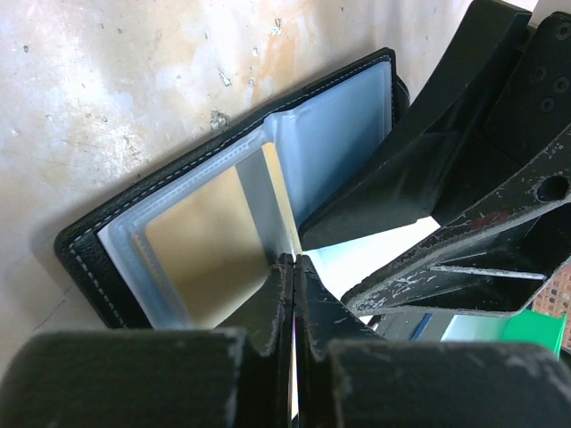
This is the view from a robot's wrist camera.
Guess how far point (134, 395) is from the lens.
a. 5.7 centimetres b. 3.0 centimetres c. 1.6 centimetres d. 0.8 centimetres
b
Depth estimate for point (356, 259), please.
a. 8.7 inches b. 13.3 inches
a
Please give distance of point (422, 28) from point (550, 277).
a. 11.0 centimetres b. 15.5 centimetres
b
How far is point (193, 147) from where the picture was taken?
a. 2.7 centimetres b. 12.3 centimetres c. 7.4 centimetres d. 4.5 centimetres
b
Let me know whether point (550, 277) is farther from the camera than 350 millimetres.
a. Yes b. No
b
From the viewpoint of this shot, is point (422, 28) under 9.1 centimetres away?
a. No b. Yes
a
